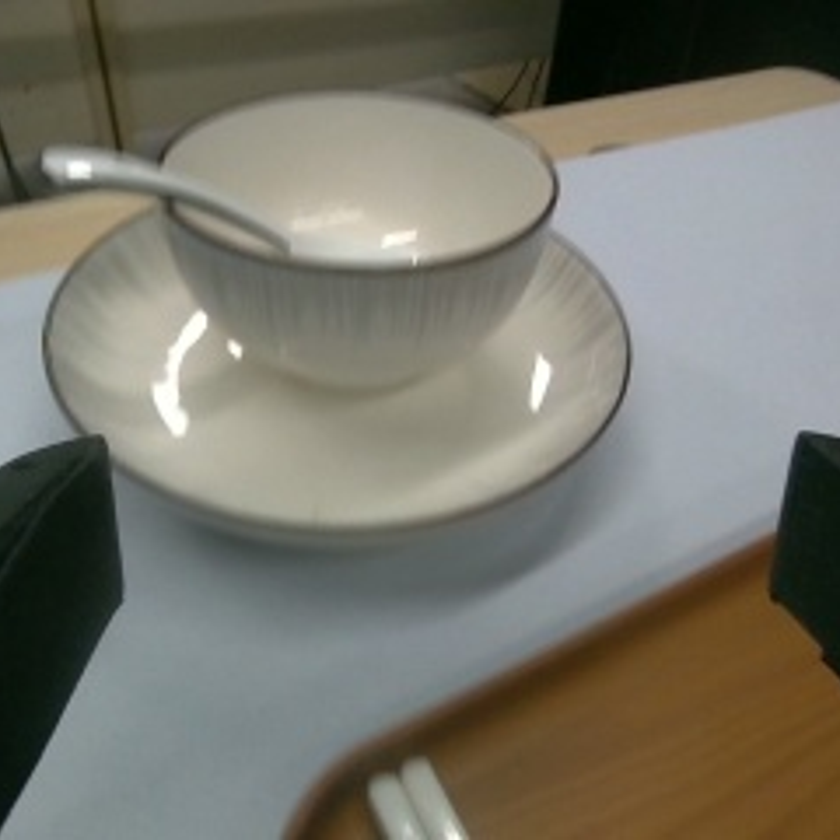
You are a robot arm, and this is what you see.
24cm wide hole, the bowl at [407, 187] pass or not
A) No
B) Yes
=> B) Yes
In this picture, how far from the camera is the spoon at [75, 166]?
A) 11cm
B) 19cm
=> B) 19cm
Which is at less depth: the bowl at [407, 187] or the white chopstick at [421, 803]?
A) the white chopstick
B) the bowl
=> A) the white chopstick
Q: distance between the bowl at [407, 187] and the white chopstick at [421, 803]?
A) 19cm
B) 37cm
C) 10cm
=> A) 19cm
